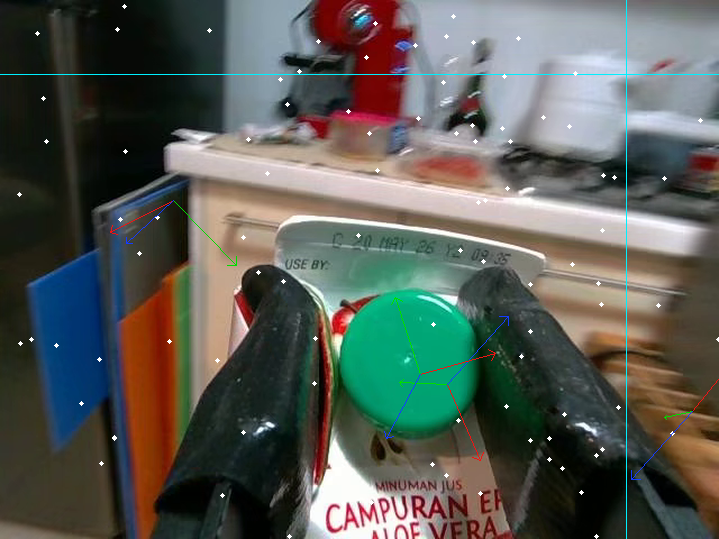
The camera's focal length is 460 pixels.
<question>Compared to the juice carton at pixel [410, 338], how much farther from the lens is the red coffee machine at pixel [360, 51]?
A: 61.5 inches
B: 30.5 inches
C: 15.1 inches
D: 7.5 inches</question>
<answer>B</answer>
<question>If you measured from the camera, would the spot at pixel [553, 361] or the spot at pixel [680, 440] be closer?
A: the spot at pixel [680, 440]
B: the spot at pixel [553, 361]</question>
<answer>B</answer>
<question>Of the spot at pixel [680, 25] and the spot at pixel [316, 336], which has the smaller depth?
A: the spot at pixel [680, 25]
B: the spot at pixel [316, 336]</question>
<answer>B</answer>
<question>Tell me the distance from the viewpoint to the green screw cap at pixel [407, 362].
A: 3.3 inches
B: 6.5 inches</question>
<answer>A</answer>
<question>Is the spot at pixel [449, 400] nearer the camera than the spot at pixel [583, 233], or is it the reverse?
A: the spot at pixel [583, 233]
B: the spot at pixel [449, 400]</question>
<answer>B</answer>
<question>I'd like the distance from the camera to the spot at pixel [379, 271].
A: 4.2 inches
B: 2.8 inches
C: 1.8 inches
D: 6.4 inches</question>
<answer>A</answer>
